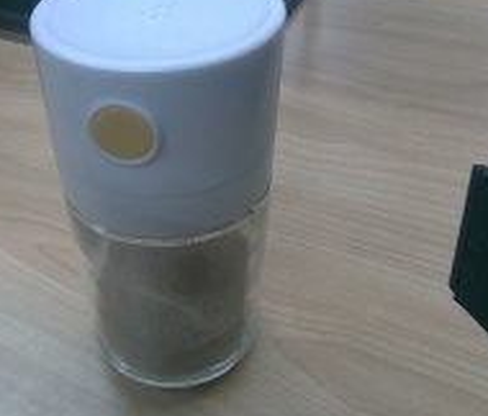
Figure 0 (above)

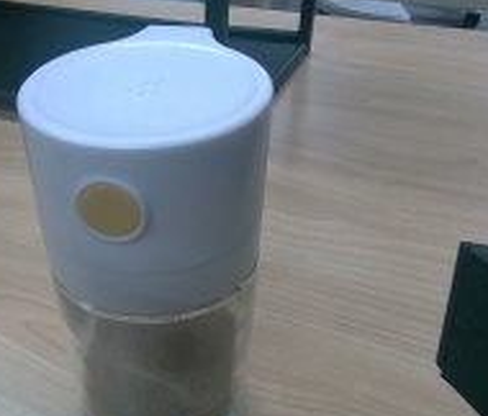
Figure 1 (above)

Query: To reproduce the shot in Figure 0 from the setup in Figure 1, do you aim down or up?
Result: down
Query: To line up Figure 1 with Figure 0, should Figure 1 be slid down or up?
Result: up
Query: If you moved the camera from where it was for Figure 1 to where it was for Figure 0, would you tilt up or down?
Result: down
